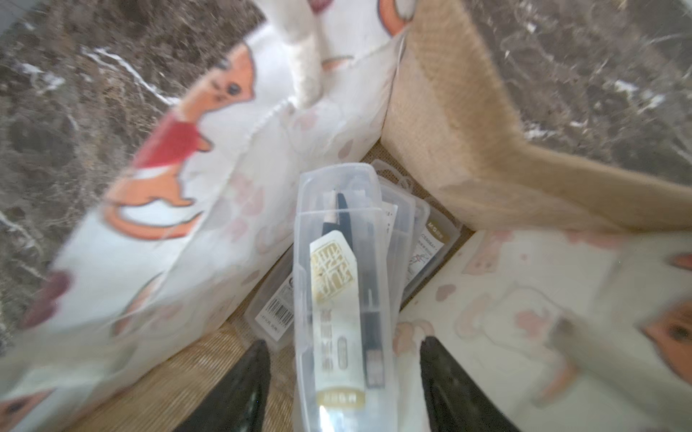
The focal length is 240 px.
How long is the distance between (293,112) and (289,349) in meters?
0.157

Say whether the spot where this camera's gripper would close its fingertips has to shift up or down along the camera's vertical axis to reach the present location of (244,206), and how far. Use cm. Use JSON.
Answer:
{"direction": "up", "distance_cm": 5.4}

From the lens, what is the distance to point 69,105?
22.7 centimetres

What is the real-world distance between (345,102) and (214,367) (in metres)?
0.155

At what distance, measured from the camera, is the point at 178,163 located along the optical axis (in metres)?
0.075

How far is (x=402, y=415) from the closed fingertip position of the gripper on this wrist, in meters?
0.060

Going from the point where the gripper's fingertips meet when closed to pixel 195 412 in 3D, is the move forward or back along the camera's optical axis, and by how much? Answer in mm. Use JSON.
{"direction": "back", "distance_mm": 33}

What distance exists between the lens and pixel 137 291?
3.33 inches

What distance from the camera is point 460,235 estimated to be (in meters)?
0.194

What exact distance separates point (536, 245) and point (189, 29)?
1.064 ft

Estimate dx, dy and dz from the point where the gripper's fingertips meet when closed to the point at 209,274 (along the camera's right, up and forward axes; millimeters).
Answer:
(-64, 24, 19)

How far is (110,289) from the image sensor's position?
0.254 ft

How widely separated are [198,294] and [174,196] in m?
0.059

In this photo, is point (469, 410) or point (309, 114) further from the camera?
point (309, 114)

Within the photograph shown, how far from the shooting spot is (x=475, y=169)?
0.296 ft

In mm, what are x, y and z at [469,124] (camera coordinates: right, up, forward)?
(41, 28, 80)

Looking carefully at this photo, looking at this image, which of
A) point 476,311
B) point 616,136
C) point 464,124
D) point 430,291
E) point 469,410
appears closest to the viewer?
point 469,410

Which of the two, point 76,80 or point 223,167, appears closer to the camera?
point 223,167

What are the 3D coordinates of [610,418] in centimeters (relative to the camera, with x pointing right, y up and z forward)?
(7.4, -5.3, 6.8)

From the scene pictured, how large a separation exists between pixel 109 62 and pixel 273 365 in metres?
0.298

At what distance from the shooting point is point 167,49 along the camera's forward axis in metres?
0.230

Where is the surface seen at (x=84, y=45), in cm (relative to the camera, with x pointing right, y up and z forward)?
(-25.0, 15.1, 23.2)

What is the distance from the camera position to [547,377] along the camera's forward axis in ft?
0.276

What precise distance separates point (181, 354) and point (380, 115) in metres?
0.178

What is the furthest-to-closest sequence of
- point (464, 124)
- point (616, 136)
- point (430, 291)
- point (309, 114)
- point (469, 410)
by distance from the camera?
point (616, 136)
point (430, 291)
point (309, 114)
point (464, 124)
point (469, 410)

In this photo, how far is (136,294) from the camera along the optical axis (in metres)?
0.084

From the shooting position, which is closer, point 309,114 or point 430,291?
point 309,114
